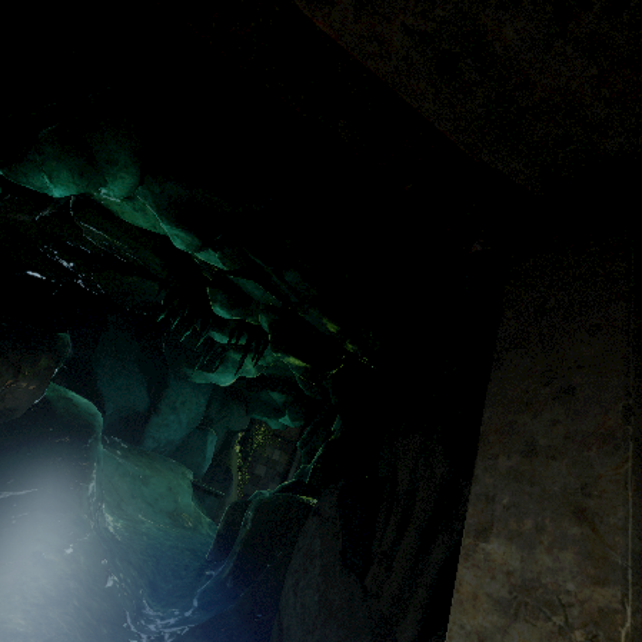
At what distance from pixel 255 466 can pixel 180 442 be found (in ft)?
35.7

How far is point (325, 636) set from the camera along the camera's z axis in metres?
4.31

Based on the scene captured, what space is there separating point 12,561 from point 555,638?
10151mm

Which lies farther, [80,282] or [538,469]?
[80,282]

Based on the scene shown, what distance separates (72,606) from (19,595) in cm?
85

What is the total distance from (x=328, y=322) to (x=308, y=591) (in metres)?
9.11

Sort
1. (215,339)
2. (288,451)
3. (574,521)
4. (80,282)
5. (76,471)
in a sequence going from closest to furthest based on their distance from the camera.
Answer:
(574,521)
(76,471)
(215,339)
(80,282)
(288,451)

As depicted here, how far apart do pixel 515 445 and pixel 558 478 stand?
175 millimetres

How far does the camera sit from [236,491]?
33141 mm

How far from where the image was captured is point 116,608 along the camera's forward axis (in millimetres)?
9049

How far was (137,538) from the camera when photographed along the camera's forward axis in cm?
1405

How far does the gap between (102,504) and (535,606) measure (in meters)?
14.1

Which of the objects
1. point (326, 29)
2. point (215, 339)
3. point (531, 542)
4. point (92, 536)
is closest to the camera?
point (531, 542)

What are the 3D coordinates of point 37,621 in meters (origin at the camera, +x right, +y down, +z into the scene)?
(-4.17, 4.45, 7.30)

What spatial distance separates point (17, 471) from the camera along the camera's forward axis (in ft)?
35.4

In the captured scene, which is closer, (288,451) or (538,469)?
(538,469)

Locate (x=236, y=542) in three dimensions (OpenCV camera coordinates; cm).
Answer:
(-229, 615, 1314)

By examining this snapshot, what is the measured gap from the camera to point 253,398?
2858 centimetres

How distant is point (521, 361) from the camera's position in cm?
144

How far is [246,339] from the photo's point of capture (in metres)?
18.8

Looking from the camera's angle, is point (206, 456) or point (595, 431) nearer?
point (595, 431)

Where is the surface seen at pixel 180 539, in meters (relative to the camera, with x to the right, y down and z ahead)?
(-4.86, 7.70, 16.83)

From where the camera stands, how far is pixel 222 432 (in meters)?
29.3
